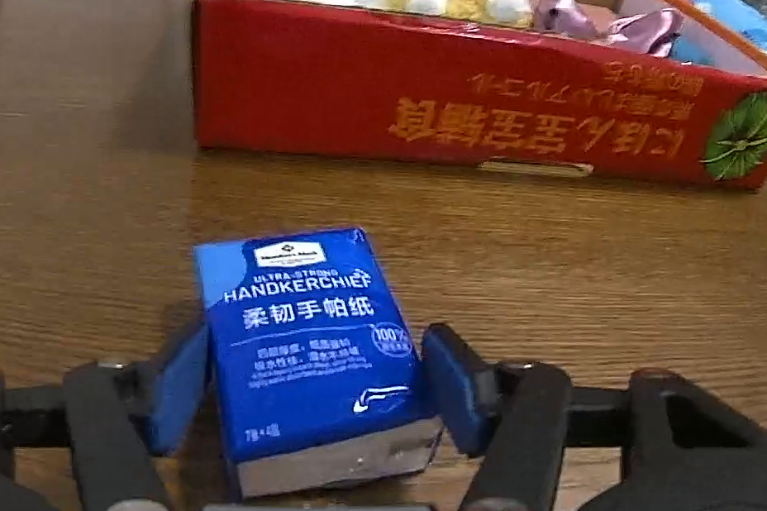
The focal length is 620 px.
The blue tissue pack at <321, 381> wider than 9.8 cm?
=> No
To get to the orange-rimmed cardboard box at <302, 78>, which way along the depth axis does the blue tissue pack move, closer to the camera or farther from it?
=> Farther
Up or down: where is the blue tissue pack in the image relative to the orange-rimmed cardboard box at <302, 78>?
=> Down
